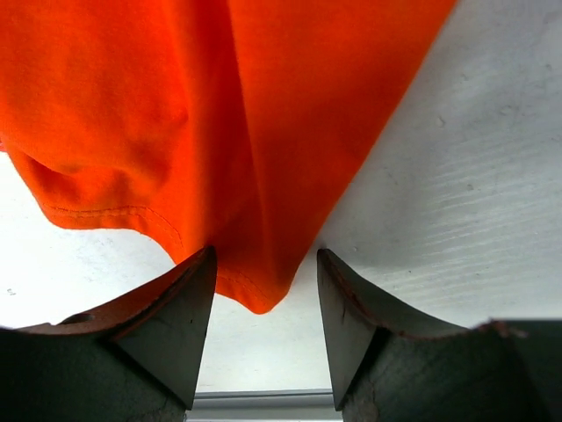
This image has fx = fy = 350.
depth check: the t-shirt at 176,115 vs the surface at 433,305, which is farther
surface at 433,305
The surface at 168,78 is how far from the camera (cm)? Just the number.
10.3
What is the Euclidean distance between the t-shirt at 176,115 and the surface at 458,319 (cm)? Just the number.
14.3
Given the surface at 215,405 and the surface at 363,207, return the one farther from the camera.
surface at 215,405
Where along the depth axis is the surface at 302,305, counting from the camera (cm)? Just the number.
17.2
the camera and the surface at 341,82 less than 19 cm apart? Yes or no?
yes
